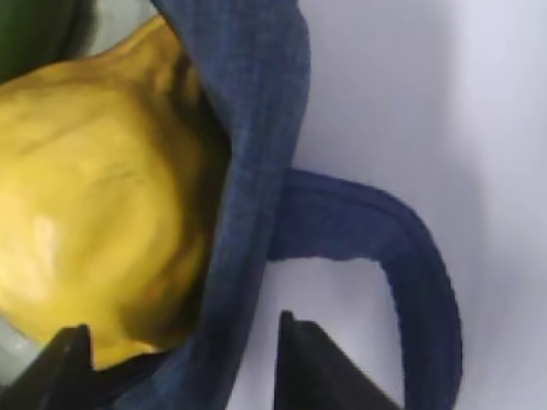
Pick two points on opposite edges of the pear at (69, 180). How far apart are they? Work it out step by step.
Physical size ~ 6.4 cm
Edges: (23, 76), (148, 353)
Apparent size = sqrt((148 - 23)**2 + (353 - 76)**2) = 304 px
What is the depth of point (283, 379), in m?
0.111
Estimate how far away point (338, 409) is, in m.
0.088
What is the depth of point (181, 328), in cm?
14.7
